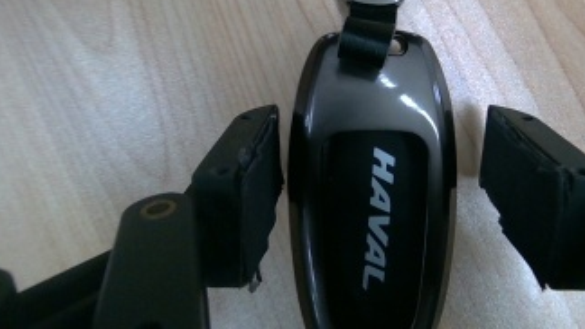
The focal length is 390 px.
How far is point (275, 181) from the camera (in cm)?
8.4
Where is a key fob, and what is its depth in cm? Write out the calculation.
Position in the image: (372, 169)
Edge pixels: (289, 178), (455, 178)
Apparent size = 455 - 289 = 166 px
True size ~ 3.4 cm
Depth = focal length * true size / apparent size = 390 * 3.4 / 166 = 8.0 cm
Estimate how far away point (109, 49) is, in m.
0.110
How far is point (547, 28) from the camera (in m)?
0.110
